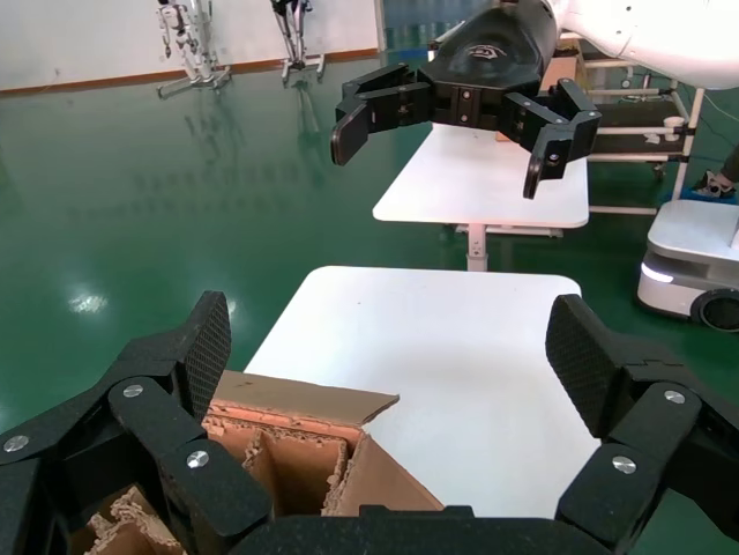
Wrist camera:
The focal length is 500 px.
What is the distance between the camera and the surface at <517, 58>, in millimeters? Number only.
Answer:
372
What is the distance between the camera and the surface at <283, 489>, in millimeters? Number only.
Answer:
465
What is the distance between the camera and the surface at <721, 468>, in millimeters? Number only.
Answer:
99
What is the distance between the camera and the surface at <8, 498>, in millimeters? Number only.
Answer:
79
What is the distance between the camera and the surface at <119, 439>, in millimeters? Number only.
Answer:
100
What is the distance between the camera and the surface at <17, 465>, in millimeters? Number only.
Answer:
86
